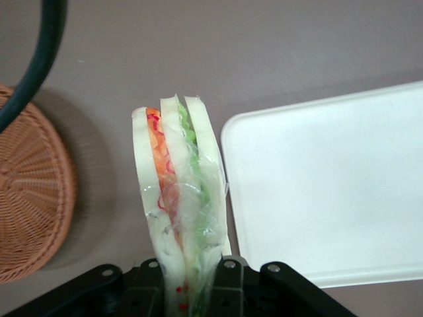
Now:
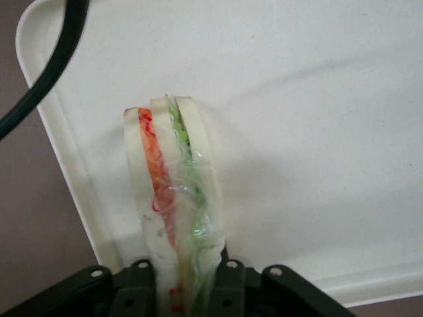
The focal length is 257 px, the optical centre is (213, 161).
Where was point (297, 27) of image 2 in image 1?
[359, 140]
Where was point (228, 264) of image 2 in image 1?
on the gripper
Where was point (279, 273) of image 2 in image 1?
on the gripper
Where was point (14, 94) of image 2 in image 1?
hidden
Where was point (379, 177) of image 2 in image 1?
[392, 216]
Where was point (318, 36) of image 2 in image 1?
[369, 146]
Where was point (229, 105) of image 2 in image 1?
[321, 172]
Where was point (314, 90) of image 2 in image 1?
[364, 170]
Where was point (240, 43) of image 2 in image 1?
[330, 144]
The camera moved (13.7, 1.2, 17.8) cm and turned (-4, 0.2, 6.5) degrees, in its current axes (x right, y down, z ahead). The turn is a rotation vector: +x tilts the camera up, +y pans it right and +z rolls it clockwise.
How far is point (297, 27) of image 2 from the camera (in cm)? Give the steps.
Match in image 1: (359, 140)
Lens distortion: small
With the camera's turn undone = (359, 140) rotated by (4, -0.2, -6.5) degrees = (355, 105)
Parallax in y = 105 - 27 = 78 px
Pixels from centre = 105 - 161 = -56 px
Depth = (focal length · move down - pixels from centre · move ahead) / parallax = (257 · 1.2 - (-56) · 17.8) / 78 = (308.4 - (-996.8)) / 78 = 1305.2 / 78 = 16.7 cm
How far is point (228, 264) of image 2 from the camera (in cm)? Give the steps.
Match in image 1: it moves with the camera, so can't triangulate
Estimated depth ≈ 11.7 cm
